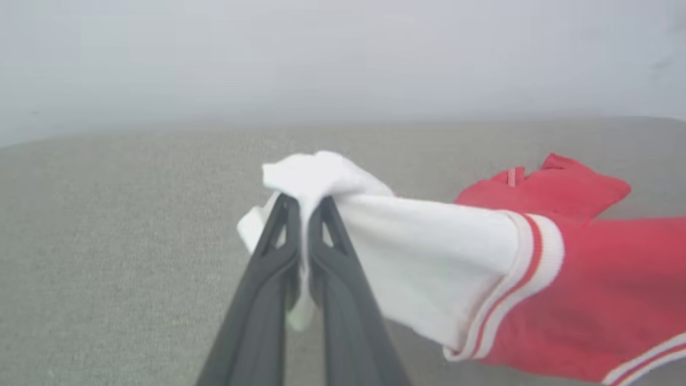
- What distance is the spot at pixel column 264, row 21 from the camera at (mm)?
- 482 mm.
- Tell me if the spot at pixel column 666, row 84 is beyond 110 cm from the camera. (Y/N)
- N.
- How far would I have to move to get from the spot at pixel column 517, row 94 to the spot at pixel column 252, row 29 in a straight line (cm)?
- 48.7 cm.
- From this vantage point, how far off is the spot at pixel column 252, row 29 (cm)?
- 48.8 cm.
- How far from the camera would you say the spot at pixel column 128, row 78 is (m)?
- 0.498 m.
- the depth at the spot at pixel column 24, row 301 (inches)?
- 10.3 in.
